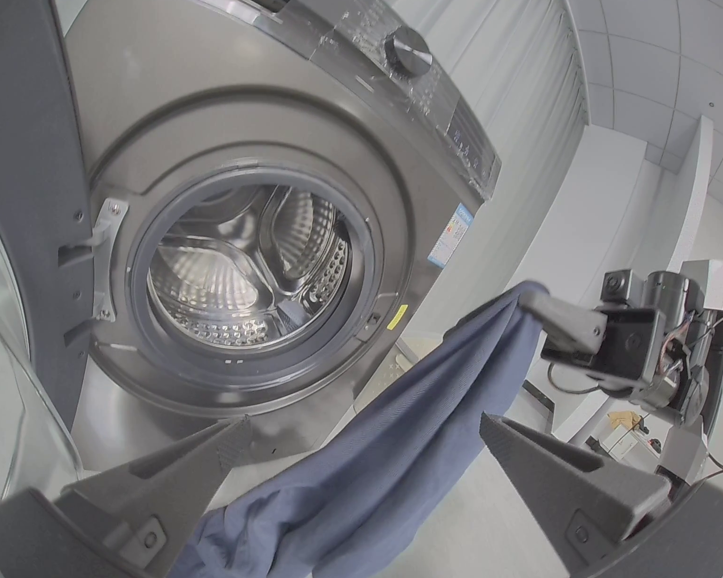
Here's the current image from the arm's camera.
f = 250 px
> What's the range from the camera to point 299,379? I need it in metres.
about 0.402 m
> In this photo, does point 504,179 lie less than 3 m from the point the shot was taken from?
yes
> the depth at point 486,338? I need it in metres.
about 0.143 m
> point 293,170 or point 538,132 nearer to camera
point 293,170
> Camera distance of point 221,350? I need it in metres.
about 0.365 m
